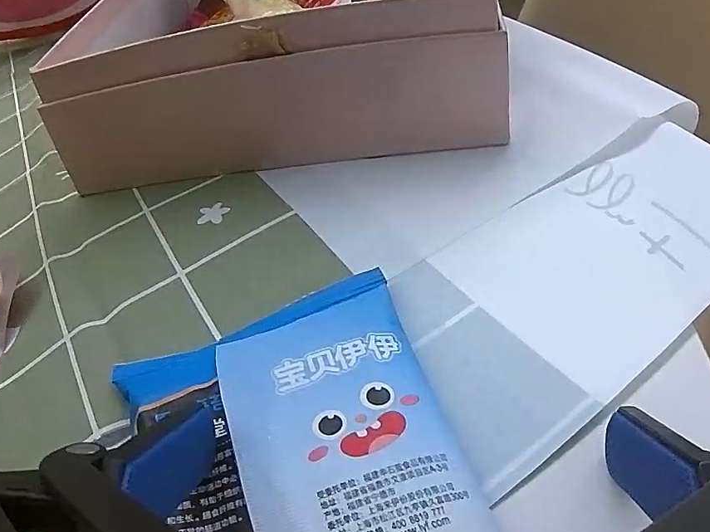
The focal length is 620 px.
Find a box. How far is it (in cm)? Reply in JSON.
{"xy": [144, 101], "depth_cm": 22.7}
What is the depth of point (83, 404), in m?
0.175
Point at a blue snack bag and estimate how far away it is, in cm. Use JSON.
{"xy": [360, 487], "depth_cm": 13.3}
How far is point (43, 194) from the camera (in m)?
0.265
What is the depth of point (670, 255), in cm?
19.4
